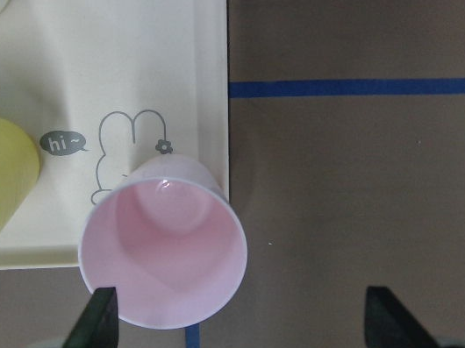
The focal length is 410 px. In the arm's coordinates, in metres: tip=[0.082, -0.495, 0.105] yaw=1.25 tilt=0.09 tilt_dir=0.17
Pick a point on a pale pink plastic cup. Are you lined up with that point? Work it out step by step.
Pale pink plastic cup: at (163, 239)
Where the gripper would land: (237, 259)
Gap right in the picture ≈ -0.042 m
Gap up in the picture ≈ -0.020 m (measured in the arm's xy plane; from this camera angle, the point appears above the landing spot)
Picture right, in the arm's axes = (cos(yaw), sin(yaw)) = (cos(1.25), sin(1.25)) = (0.315, 0.949)
Picture up, in the arm's axes = (-sin(yaw), cos(yaw)) = (-0.949, 0.315)
Move = gap right · picture right + gap up · picture up = -0.042 · (0.315, 0.949) + (-0.020) · (-0.949, 0.315) = (0.006, -0.046) m
Target = tip + move = (0.082, -0.495) + (0.006, -0.046) = (0.088, -0.541) m
Distance to move = √(0.006² + (-0.046)²) = 0.046 m
Lined up (within 0.02 m)? 0.046 ≥ 0.02, so no
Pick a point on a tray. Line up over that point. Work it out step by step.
Tray: at (103, 55)
Where the gripper would land: (237, 259)
Gap right in the picture ≈ -0.072 m
Gap up in the picture ≈ 0.097 m
Picture right, in the arm's axes = (cos(yaw), sin(yaw)) = (cos(1.25), sin(1.25)) = (0.315, 0.949)
Picture up, in the arm's axes = (-sin(yaw), cos(yaw)) = (-0.949, 0.315)
Move = gap right · picture right + gap up · picture up = -0.072 · (0.315, 0.949) + 0.097 · (-0.949, 0.315) = (-0.115, -0.038) m
Target = tip + move = (0.082, -0.495) + (-0.115, -0.038) = (-0.033, -0.533) m
Distance to move = √((-0.115)² + (-0.038)²) = 0.121 m
Lined up before moving (within 0.02 m)? 0.121 ≥ 0.02, so no
